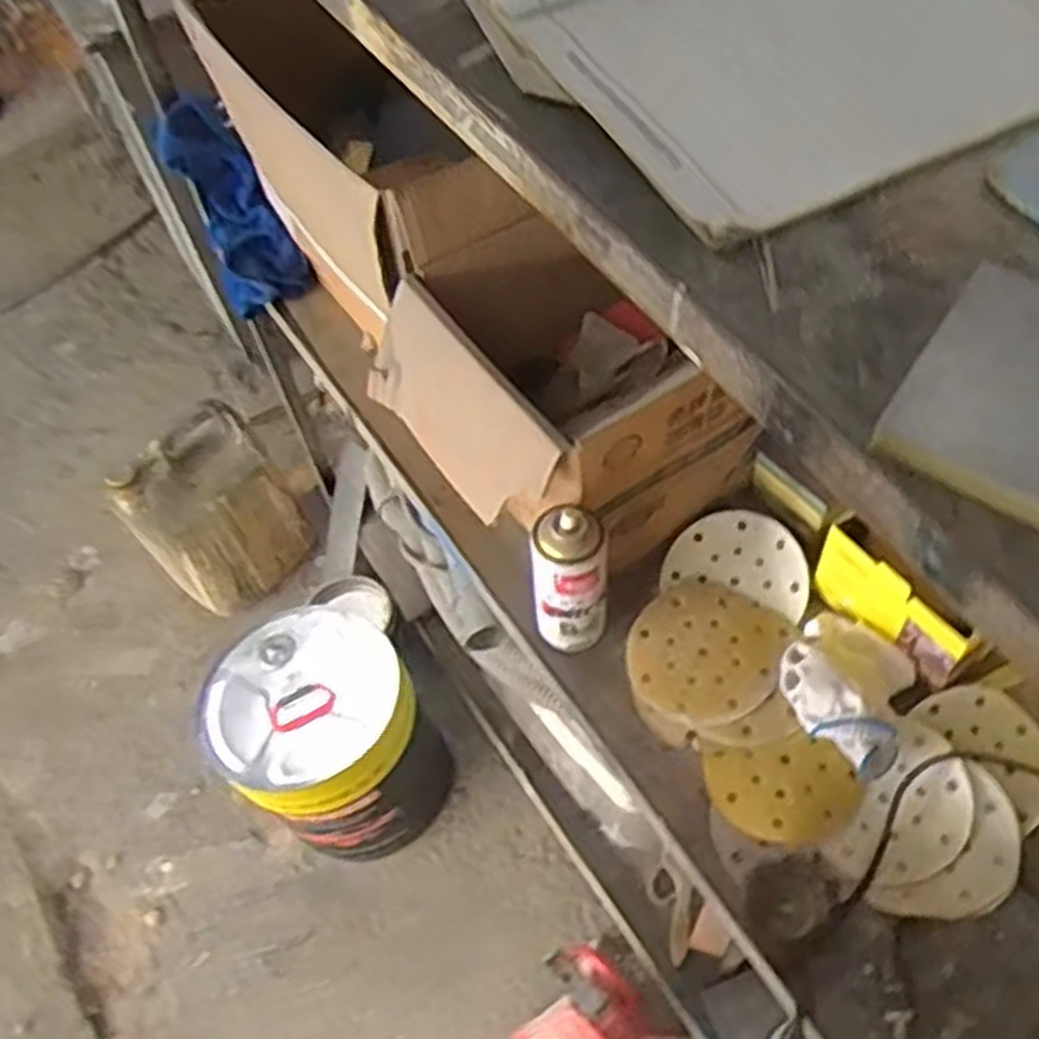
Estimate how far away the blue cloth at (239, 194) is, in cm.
115.5
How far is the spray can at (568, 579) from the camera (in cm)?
85.8
